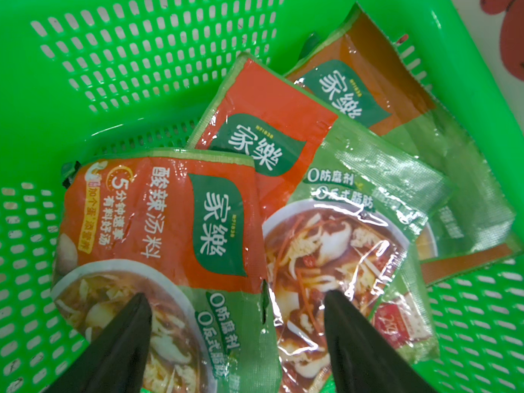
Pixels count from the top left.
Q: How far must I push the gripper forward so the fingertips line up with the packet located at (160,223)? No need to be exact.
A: About 4 cm.
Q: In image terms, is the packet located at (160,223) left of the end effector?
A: Yep
